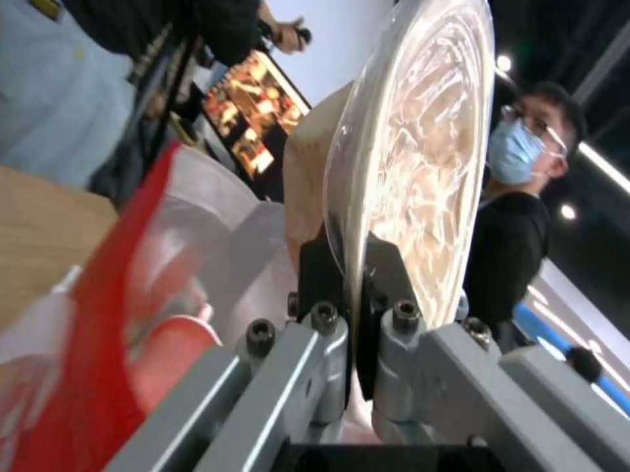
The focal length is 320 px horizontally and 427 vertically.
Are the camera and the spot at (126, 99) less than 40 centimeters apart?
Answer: Nope
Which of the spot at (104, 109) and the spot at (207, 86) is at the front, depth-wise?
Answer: The spot at (104, 109)
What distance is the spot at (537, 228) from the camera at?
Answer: 88.0 centimeters
